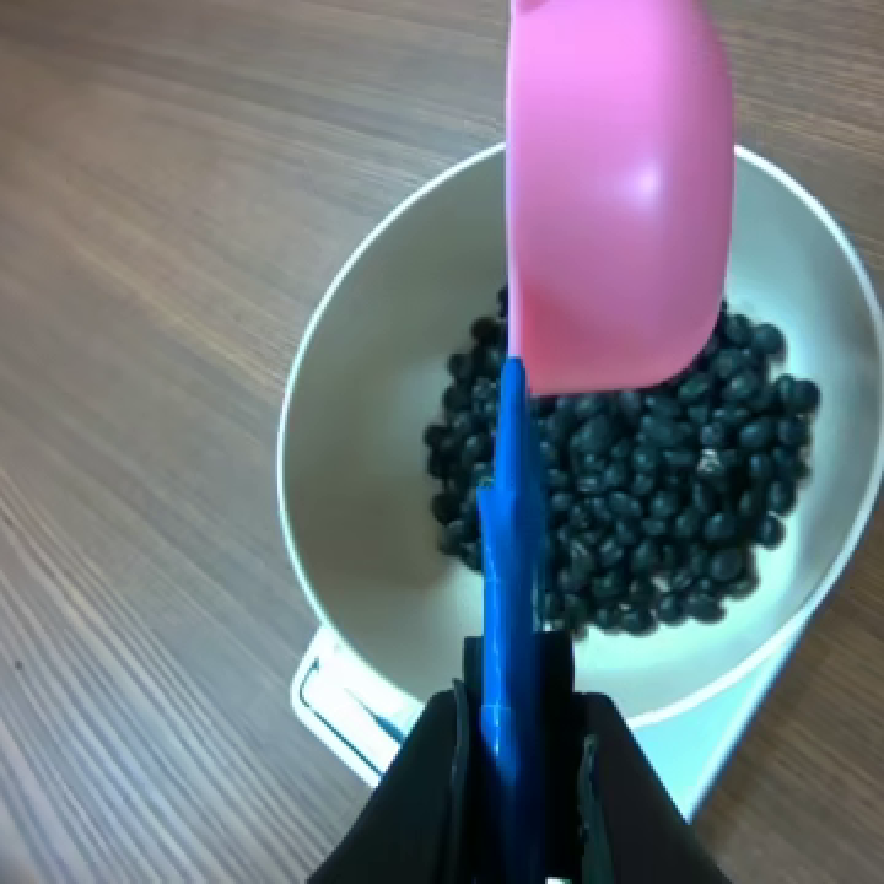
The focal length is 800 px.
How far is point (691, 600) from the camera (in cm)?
23.6
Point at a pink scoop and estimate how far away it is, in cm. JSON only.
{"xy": [620, 82], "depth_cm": 11.5}
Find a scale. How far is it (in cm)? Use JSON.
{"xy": [357, 713], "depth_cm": 30.0}
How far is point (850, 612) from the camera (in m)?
0.259
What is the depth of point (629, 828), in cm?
6.3
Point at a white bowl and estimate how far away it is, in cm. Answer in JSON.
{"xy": [396, 597], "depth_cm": 24.0}
